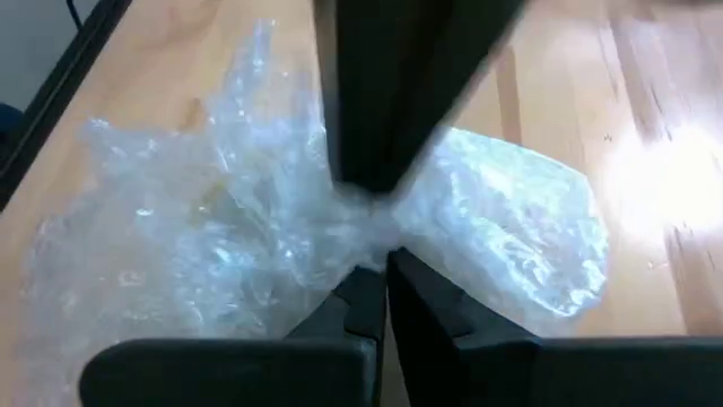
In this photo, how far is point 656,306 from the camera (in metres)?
0.177

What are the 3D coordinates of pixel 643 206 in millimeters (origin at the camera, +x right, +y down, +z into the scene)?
(155, 1, 200)

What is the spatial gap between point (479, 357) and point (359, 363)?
0.78 inches

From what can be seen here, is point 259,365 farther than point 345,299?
No

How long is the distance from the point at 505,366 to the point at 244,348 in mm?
28

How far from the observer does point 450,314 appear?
6.6cm

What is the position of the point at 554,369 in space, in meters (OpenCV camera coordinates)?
(0.019, 0.016, 0.036)

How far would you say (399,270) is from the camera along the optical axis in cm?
8.8

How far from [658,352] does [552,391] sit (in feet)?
0.035

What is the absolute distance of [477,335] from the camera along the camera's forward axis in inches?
2.33

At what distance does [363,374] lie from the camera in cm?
3.6

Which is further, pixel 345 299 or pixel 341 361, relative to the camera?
pixel 345 299

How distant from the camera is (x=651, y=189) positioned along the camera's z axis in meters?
0.204

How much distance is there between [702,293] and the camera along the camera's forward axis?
184 millimetres

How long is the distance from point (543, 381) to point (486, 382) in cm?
1.0

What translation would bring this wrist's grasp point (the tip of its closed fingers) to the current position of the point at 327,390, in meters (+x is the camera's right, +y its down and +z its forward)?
(-0.014, 0.000, -0.073)

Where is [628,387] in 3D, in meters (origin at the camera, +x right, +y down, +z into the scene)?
(0.027, 0.018, 0.037)

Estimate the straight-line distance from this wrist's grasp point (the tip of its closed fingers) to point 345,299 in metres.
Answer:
0.040

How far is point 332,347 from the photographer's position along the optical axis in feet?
0.116

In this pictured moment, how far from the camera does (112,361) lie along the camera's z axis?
0.035 metres

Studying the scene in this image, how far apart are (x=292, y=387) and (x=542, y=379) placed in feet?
0.082
